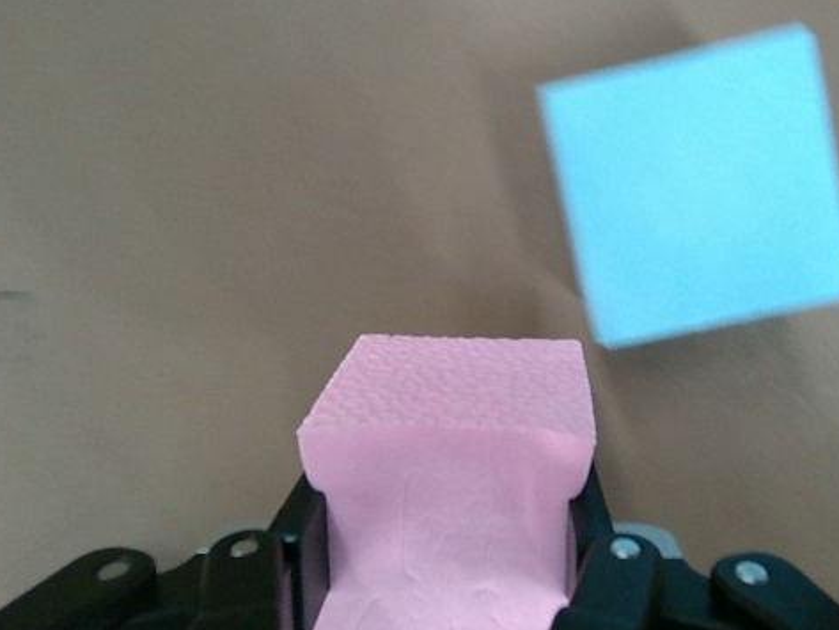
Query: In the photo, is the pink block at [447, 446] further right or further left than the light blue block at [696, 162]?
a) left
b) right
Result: a)
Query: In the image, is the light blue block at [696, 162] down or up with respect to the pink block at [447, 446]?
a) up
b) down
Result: a)
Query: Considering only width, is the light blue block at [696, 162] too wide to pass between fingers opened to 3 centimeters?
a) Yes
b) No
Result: a)
